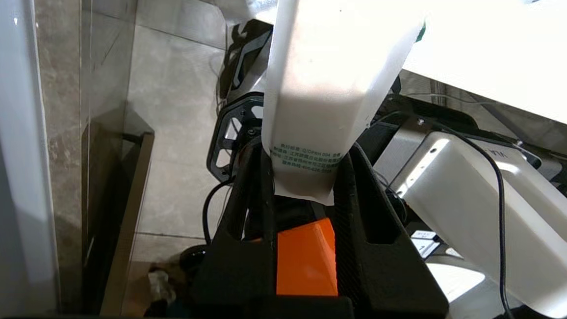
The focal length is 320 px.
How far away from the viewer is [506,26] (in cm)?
31.0

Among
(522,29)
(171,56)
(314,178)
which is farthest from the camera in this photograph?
(171,56)

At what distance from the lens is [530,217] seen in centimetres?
31.4

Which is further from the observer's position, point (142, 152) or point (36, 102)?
point (142, 152)

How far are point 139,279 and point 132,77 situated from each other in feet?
3.419

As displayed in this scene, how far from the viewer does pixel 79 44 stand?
0.392m

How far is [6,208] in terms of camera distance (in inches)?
21.57

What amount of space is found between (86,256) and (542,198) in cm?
83.8

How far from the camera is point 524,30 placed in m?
0.318

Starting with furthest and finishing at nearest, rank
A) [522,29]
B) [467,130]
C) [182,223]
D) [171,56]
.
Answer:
[182,223] > [171,56] > [467,130] > [522,29]

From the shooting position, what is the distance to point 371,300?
0.223ft

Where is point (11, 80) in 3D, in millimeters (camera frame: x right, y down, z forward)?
(-355, -104, 410)

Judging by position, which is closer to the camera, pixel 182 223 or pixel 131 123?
pixel 131 123

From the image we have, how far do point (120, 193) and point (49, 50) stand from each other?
689 millimetres

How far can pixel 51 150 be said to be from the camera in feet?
1.644

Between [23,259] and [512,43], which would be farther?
[23,259]

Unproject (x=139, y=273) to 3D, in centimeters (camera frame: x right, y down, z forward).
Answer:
(-66.7, 52.8, 147.2)

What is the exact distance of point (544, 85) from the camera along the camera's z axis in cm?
37.2

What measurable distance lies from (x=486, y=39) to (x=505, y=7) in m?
0.029

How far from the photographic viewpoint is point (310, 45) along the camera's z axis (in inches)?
3.24

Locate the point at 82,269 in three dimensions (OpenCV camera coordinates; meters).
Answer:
(-0.447, 0.245, 0.702)

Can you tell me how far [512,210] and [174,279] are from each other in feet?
4.916

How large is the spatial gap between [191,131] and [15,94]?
0.591 m
